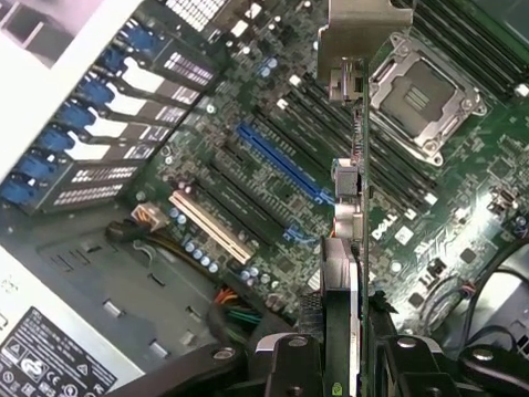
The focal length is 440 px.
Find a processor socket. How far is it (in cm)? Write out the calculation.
Location: (424, 98)
Endpoints: (382, 65), (457, 129)
Span in pixels = sqrt((457 - 382)^2 + (129 - 65)^2) = 99 px
Real span ≈ 8.3 cm
Depth = focal length * real span / span in pixels = 440 * 8.3 / 99 = 36.9 cm
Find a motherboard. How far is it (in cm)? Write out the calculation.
Location: (480, 136)
Endpoints: (229, 43), (487, 259)
Span in pixels = sqrt((487 - 229)^2 + (259 - 43)^2) = 336 px
Real span ≈ 28.6 cm
Depth = focal length * real span / span in pixels = 440 * 28.6 / 336 = 37.5 cm
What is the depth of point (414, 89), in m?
0.366
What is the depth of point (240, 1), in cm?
35.4
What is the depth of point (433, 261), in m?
0.372
